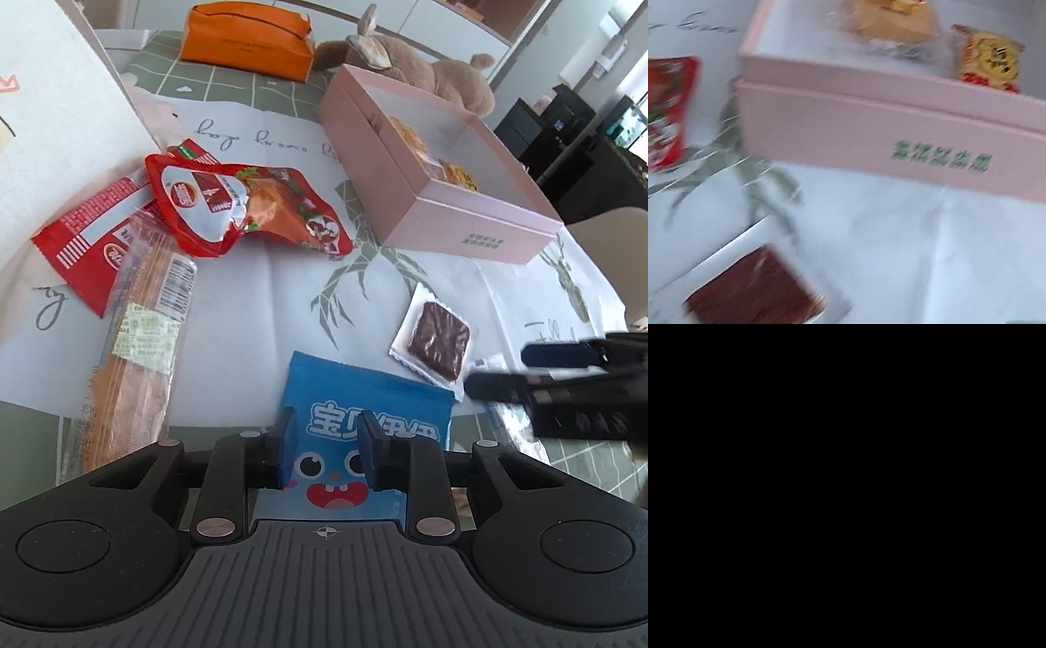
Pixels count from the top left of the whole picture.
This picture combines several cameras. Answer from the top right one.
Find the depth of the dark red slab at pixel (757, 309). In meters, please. 0.178 meters
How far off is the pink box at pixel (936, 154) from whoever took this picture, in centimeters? 21.2 centimeters
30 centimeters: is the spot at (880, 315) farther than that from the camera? no
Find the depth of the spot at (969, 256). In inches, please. 8.1 inches
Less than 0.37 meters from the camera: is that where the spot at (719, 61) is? yes
